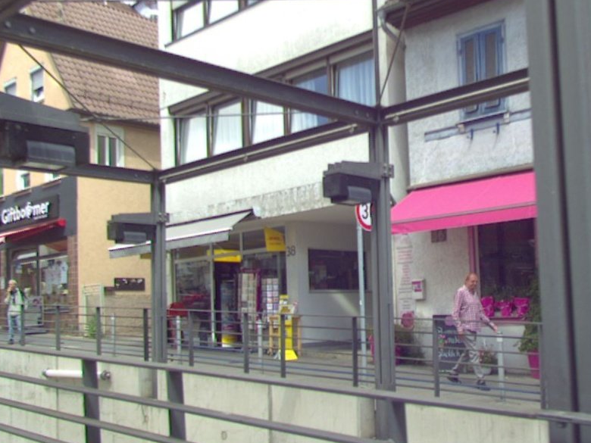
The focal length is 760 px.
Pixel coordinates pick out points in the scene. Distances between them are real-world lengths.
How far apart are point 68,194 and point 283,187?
982 cm

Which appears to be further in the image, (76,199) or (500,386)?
(76,199)

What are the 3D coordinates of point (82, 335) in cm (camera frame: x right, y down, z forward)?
(-633, 335, 2312)

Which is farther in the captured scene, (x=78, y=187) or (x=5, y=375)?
(x=78, y=187)

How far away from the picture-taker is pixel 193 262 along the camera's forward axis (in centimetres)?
1959

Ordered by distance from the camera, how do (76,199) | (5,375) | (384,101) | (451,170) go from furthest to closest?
(76,199)
(451,170)
(5,375)
(384,101)

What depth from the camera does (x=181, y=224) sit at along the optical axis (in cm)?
1801

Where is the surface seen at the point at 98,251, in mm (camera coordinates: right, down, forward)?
(-6043, 905, 23903)

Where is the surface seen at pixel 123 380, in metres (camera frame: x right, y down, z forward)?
(-1.76, 1.60, 7.89)

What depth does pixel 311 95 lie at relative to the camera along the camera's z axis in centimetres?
521

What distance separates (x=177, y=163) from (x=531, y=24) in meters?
6.21

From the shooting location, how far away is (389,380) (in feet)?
39.3

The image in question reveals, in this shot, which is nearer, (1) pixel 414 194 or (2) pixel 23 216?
(1) pixel 414 194

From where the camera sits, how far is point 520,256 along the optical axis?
15298 millimetres

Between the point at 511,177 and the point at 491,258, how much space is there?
3.22 m

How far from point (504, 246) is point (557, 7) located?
1392 centimetres

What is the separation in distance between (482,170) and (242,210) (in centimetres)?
560

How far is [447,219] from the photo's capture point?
1200cm

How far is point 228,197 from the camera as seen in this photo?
18.4 metres

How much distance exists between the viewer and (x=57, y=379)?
8.93 meters

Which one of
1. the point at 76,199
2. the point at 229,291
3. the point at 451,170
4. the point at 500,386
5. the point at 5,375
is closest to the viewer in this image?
the point at 5,375

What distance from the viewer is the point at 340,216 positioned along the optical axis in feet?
53.4

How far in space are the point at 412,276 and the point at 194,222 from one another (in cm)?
575
